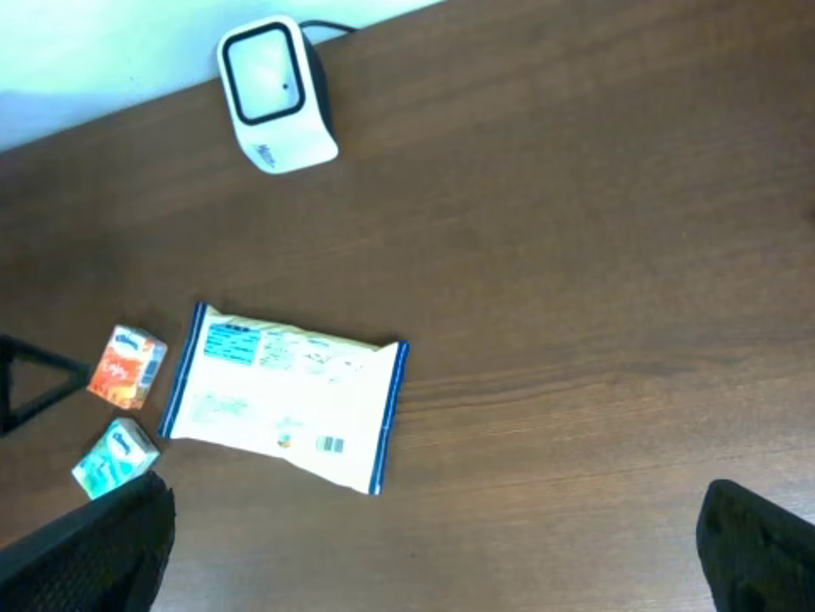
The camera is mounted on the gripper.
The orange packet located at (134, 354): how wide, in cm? 5.7
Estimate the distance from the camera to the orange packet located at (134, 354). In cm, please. 56.3
